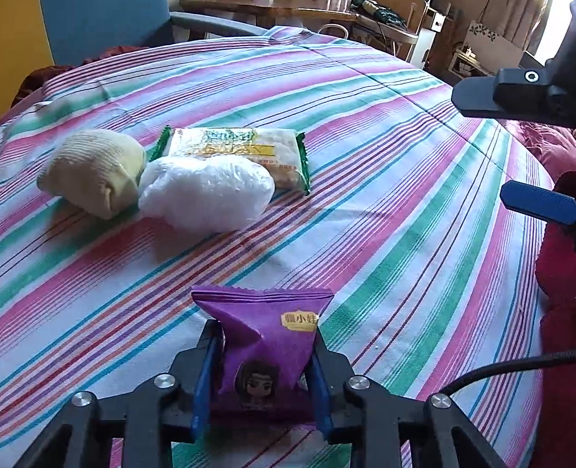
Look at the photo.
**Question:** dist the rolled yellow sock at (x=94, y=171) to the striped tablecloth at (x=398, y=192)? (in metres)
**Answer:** 0.21 metres

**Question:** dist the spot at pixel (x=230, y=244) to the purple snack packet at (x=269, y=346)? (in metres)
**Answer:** 0.08 metres

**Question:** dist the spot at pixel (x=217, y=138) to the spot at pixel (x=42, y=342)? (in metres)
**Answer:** 0.17 metres

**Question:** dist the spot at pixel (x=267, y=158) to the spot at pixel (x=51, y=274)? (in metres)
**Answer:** 0.15 metres

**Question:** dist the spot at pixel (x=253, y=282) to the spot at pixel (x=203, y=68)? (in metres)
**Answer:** 0.30 metres

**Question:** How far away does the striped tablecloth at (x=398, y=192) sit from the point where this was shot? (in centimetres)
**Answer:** 21 centimetres

